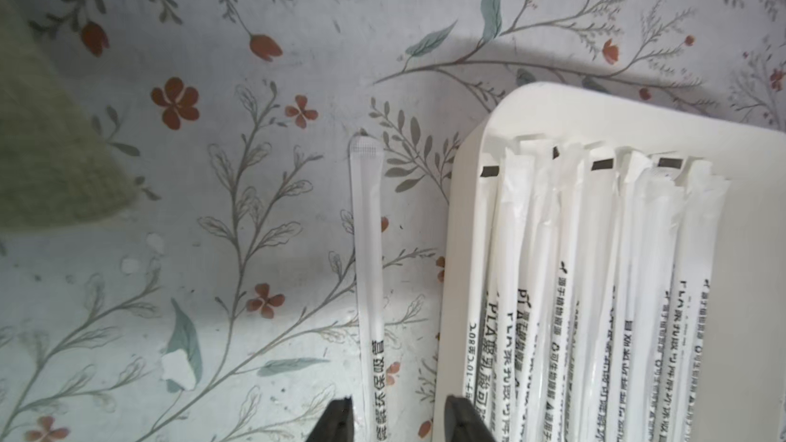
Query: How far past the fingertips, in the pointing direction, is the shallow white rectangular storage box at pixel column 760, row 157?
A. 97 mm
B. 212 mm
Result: A
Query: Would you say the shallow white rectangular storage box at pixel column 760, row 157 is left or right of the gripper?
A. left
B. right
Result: B
